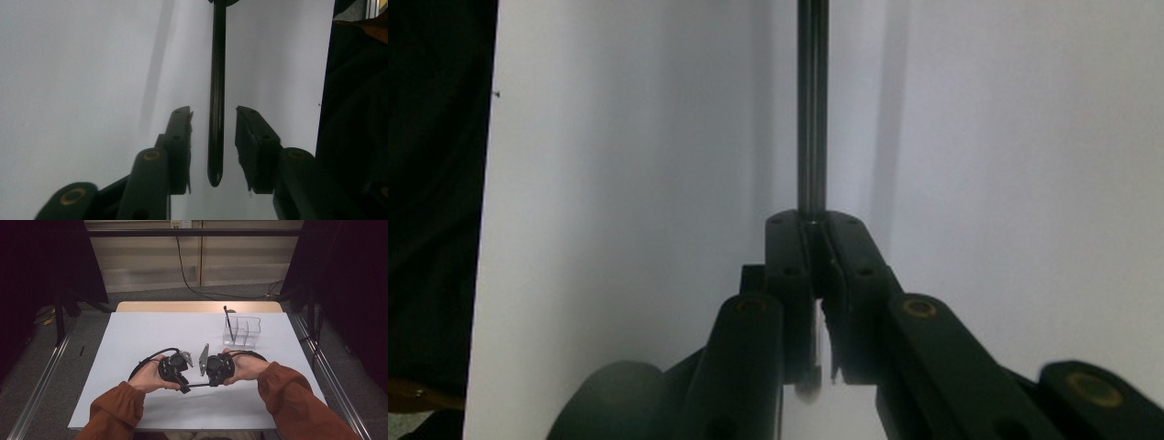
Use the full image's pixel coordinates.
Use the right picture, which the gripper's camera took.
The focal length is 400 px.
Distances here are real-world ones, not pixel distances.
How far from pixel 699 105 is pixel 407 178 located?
0.163 m

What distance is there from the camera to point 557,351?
0.157m

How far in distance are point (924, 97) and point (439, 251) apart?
0.245 meters

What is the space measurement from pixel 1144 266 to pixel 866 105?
12.5cm

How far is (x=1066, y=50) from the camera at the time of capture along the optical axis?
145mm

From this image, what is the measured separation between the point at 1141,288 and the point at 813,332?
155mm

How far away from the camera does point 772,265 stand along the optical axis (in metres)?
0.077

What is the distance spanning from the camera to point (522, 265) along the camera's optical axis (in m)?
0.153

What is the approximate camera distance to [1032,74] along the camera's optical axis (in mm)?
146

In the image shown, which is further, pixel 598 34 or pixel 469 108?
pixel 469 108

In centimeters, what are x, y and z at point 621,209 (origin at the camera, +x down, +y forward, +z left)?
(-0.3, 15.1, 5.9)

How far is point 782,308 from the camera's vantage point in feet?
0.240

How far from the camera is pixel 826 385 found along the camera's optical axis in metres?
0.157

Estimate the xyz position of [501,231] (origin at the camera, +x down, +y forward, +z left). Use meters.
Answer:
(0.005, 0.152, 0.105)

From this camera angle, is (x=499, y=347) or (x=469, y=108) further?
(x=469, y=108)

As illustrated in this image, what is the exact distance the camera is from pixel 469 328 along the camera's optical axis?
0.715ft

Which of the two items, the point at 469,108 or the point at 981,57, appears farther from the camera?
the point at 469,108
